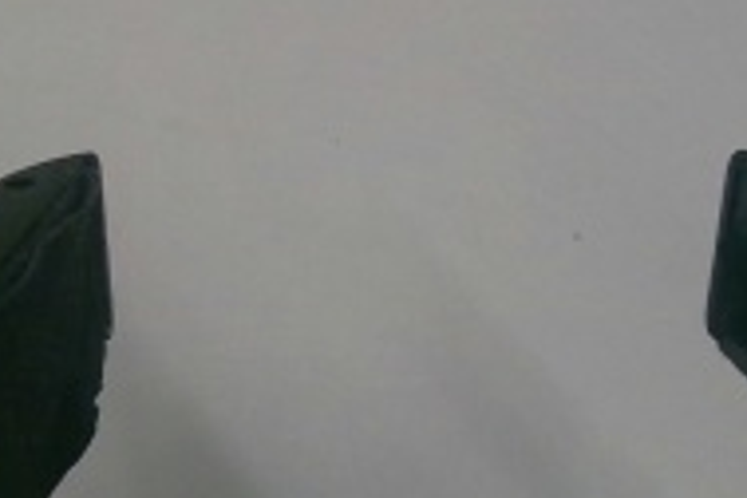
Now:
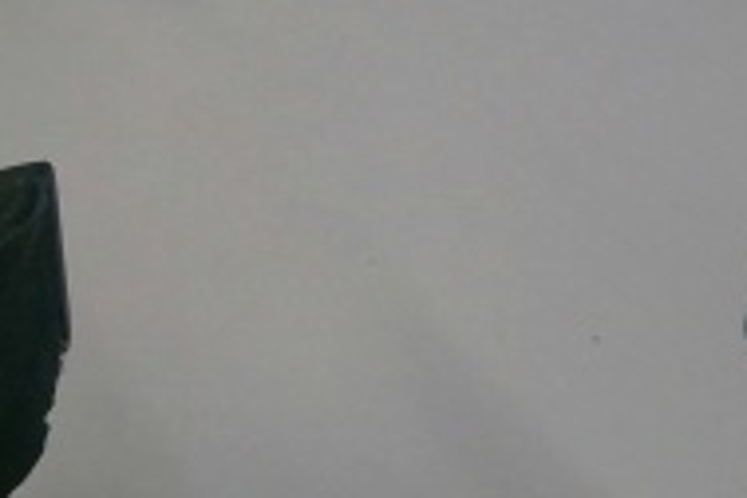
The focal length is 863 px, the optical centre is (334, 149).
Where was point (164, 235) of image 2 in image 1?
[103, 99]
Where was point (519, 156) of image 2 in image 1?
[499, 40]
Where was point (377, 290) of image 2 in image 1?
[343, 174]
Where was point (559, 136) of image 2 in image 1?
[541, 22]
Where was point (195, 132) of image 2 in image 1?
out of view
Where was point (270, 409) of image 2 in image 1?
[221, 298]
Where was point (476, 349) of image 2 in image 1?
[449, 243]
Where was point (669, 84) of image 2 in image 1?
out of view
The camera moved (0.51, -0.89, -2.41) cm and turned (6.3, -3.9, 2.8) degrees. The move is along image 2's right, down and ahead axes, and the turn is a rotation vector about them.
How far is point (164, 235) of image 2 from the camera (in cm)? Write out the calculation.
In image 1: (103, 99)
Lens distortion: small
Without the rotation = (103, 99) rotated by (-6.3, 3.9, -2.8) degrees = (165, 204)
Parallax in y = 204 - 235 = -31 px
Pixels from centre = 204 - 149 = 55 px
Depth = (focal length × move down - pixels from centre × move ahead) / parallax = (863 × (-0.89) - 55 × (-2.41)) / (-31) = (-768.07 - (-132.55)) / (-31) = -635.52 / (-31) = 20.5 cm
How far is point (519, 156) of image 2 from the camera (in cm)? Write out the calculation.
In image 1: (499, 40)
Lens distortion: small
Without the rotation = (499, 40) rotated by (-6.3, 3.9, -2.8) degrees = (556, 125)
Parallax in x = 556 - 519 = 37 px
Pixels from centre = 556 - 334 = 222 px
Depth = (focal length × move right - pixels from centre × move ahead) / parallax = (863 × 0.51 - 222 × (-2.41)) / 37 = (440.13 - (-535.02)) / 37 = 975.15 / 37 = 26.4 cm
